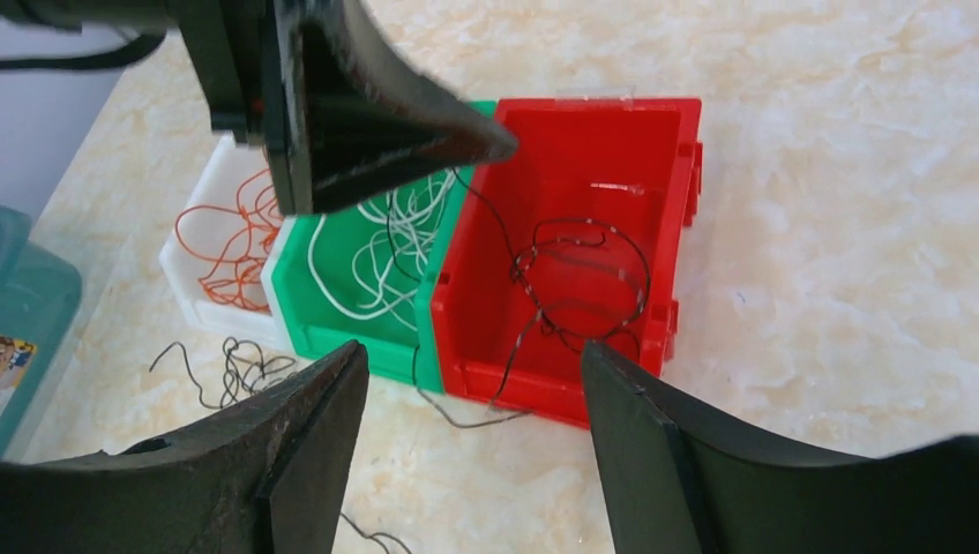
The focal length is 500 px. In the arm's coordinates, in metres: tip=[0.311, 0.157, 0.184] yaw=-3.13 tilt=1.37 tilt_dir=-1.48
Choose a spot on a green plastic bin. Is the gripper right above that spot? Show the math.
Green plastic bin: at (321, 328)
Going straight down, the gripper lands at: (585, 443)
Error right in the picture: about -0.161 m
Error up in the picture: about 0.077 m
Picture right, in the arm's axes = (cos(yaw), sin(yaw)) = (cos(-3.13), sin(-3.13)) = (-1.000, -0.012)
Picture up, in the arm's axes = (-sin(yaw), cos(yaw)) = (0.012, -1.000)
Move = error right * picture right + error up * picture up = -0.161 * (-1.000, -0.012) + 0.077 * (0.012, -1.000) = (0.162, -0.075) m
New position = tip + move = (0.311, 0.157) + (0.162, -0.075) = (0.473, 0.082) m
Length of the move = sqrt(0.162^2 + (-0.075)^2) = 0.179 m
Lined up (within 0.02 m)? 0.179 >= 0.02, so no
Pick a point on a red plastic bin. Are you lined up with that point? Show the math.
Red plastic bin: at (603, 166)
Going straight down, the gripper lands at: (585, 443)
Error right in the picture: about 0.034 m
Error up in the picture: about 0.170 m
Picture right, in the arm's axes = (cos(yaw), sin(yaw)) = (cos(-3.13), sin(-3.13)) = (-1.000, -0.012)
Picture up, in the arm's axes = (-sin(yaw), cos(yaw)) = (0.012, -1.000)
Move = error right * picture right + error up * picture up = 0.034 * (-1.000, -0.012) + 0.170 * (0.012, -1.000) = (-0.032, -0.170) m
New position = tip + move = (0.311, 0.157) + (-0.032, -0.170) = (0.279, -0.013) m
Length of the move = sqrt((-0.032)^2 + (-0.170)^2) = 0.173 m
Lined up (within 0.02 m)? 0.173 >= 0.02, so no
